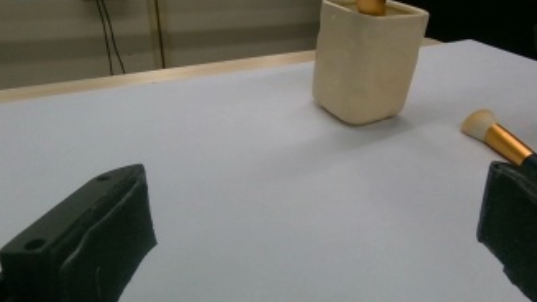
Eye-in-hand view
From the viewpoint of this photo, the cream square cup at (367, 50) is 31 cm away.
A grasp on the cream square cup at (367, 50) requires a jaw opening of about 10 cm.
